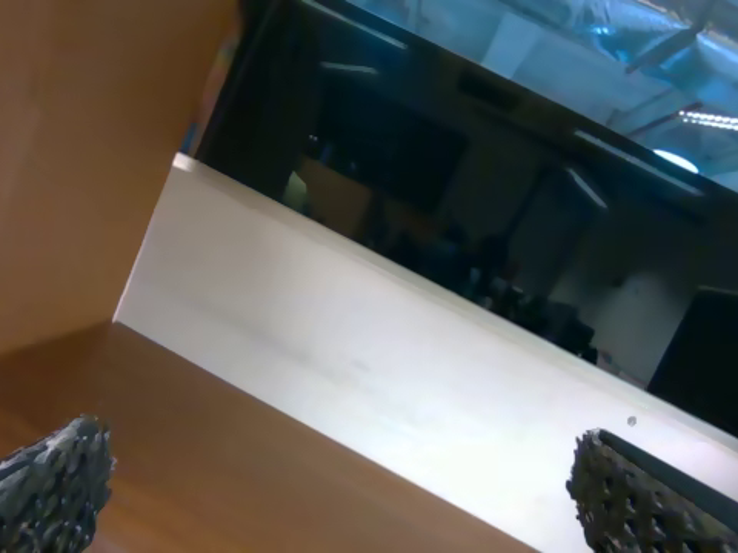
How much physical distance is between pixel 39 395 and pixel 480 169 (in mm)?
859

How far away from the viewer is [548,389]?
1.005 m

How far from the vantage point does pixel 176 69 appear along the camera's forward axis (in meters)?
0.869

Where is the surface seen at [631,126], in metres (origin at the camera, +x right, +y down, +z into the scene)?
(0.519, -0.297, 1.002)

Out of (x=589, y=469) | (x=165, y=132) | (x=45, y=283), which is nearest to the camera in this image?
(x=589, y=469)

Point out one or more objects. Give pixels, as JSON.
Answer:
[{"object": "pale wall band", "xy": [366, 369]}]

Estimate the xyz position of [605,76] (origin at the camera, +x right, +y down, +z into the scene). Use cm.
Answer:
(46.7, -39.8, 100.0)

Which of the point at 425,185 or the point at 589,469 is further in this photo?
the point at 425,185

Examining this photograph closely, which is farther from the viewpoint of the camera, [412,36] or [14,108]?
[412,36]

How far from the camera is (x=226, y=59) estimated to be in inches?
39.80

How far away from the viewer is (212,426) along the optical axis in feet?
2.815

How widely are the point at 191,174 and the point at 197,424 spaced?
1.638ft

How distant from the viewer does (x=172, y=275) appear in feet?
3.389

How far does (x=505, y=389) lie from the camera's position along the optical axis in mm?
1010

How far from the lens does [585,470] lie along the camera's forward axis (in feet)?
0.322

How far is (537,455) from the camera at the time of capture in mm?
1017

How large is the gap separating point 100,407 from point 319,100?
69.1 centimetres

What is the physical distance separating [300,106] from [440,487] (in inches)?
32.89
